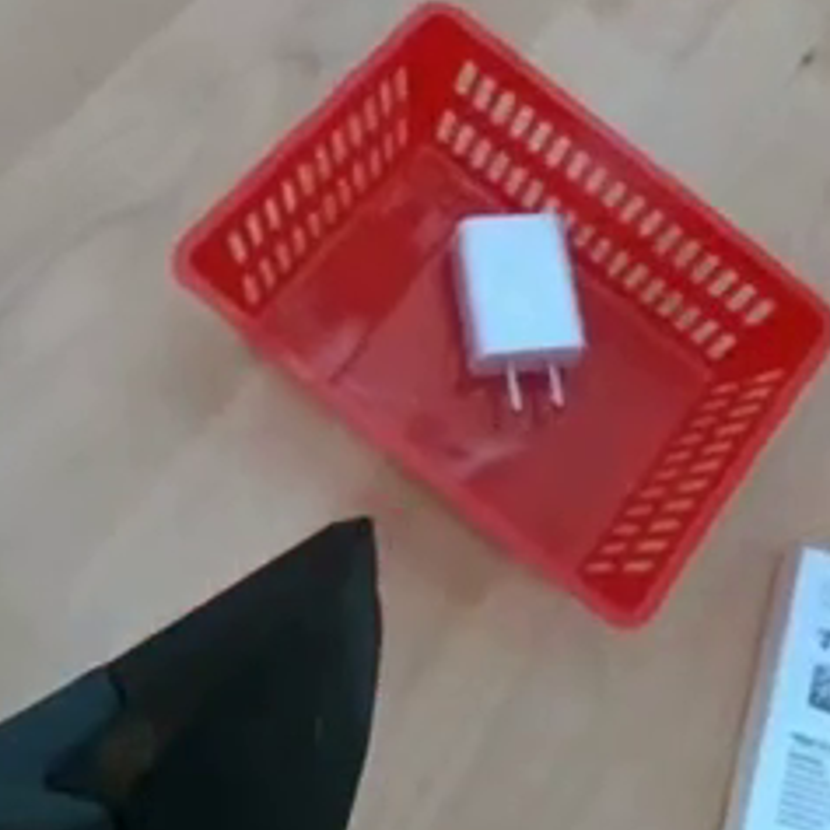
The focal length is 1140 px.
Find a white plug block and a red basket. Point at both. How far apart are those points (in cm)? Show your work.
White plug block: pixel (513, 257), depth ~ 34.2 cm
Red basket: pixel (443, 141), depth ~ 36.6 cm
Offset across the image ~ 4.6 cm
Depth offset = 36.6 - 34.2 = 2.4 cm
Total distance = sqrt(offset across the image**2 + depth offset**2) = sqrt(4.6**2 + 2.4**2) = 5.2 cm
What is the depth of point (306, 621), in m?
0.084
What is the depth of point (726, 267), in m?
0.335
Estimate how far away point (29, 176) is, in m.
0.338
